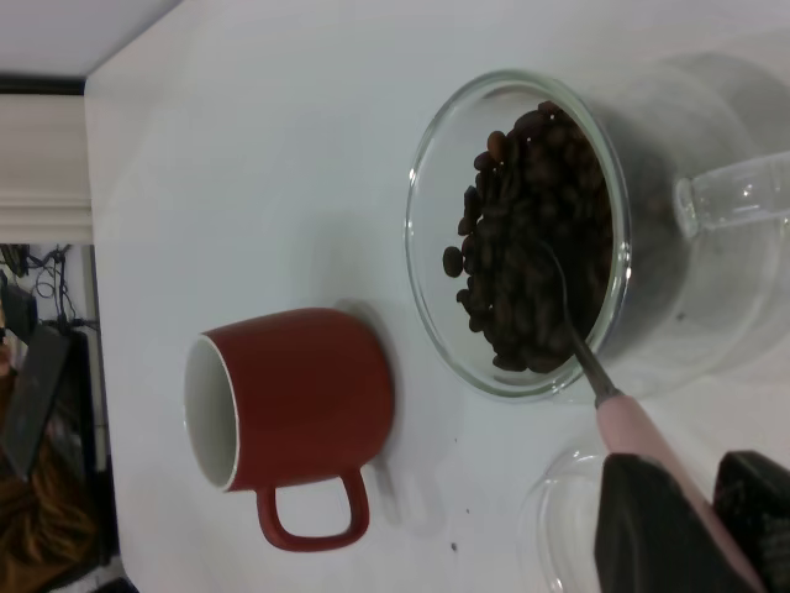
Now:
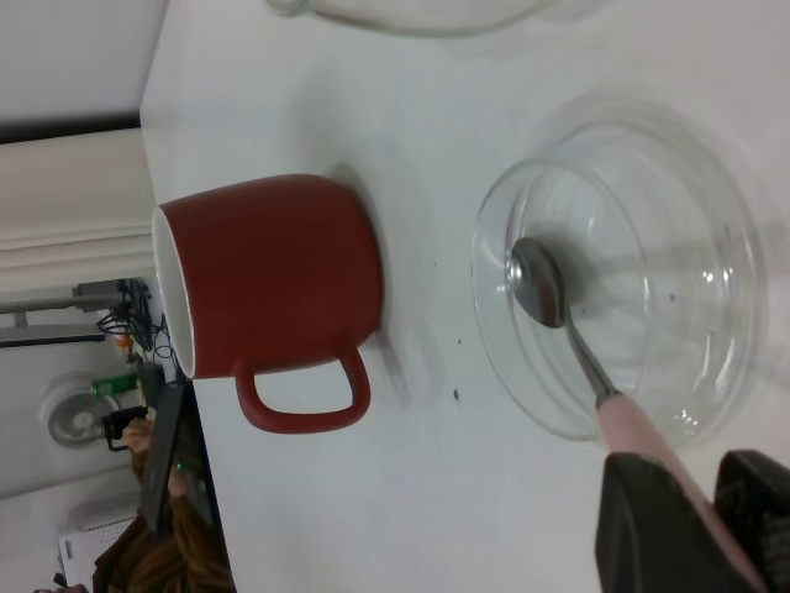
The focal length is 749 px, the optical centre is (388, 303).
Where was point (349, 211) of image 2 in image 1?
[376, 357]
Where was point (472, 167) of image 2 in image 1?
hidden
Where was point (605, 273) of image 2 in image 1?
hidden
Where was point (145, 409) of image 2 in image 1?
[2, 331]
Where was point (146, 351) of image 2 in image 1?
[16, 276]
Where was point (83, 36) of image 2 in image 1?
[56, 20]
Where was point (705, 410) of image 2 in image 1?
out of view
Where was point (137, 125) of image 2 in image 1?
[80, 92]
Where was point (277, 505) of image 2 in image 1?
[201, 522]
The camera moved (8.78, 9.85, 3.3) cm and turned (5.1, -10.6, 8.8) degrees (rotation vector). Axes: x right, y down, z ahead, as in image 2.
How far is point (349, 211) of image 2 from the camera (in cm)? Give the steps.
In image 1: (376, 357)
Lens distortion: small
Corrected for the turn = (376, 357) rotated by (-5.1, 10.6, -8.8) degrees = (530, 416)
Disparity in y = 416 − 211 = 205 px
Pixels from centre = 416 − 303 = 113 px
Depth = (focal length × move down − pixels from centre × move ahead) ÷ disparity = (749 × 9.85 − 113 × 3.3) ÷ 205 = (7377.65 − 372.9) ÷ 205 = 7004.75 ÷ 205 = 34.2 cm
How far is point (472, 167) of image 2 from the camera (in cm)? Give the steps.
In image 1: hidden, so can't triangulate
Depth by eye ≈ 26.1 cm
